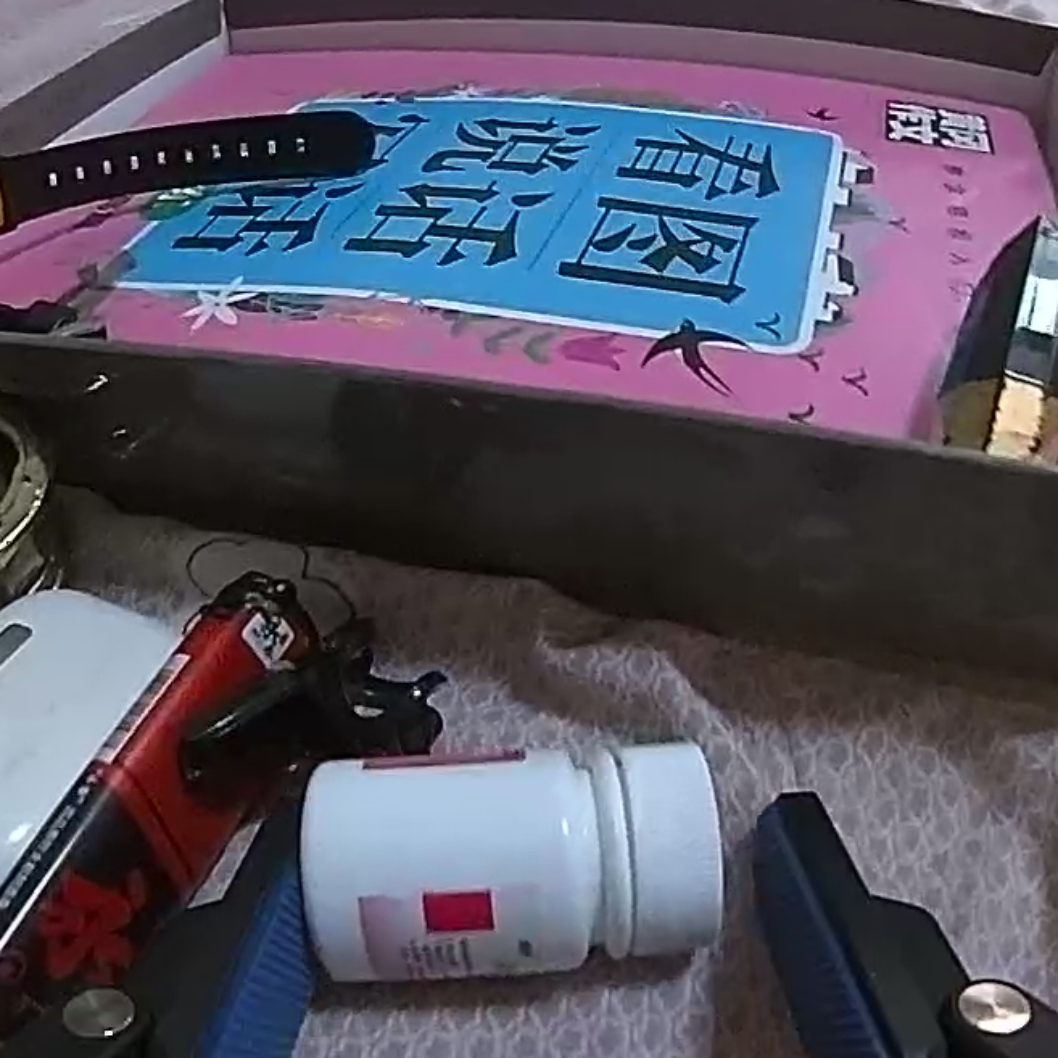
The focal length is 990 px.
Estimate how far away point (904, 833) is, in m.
0.123
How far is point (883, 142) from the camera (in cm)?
24.6
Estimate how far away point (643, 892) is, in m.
0.106
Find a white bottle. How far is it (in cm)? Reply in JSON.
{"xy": [512, 863], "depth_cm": 10.4}
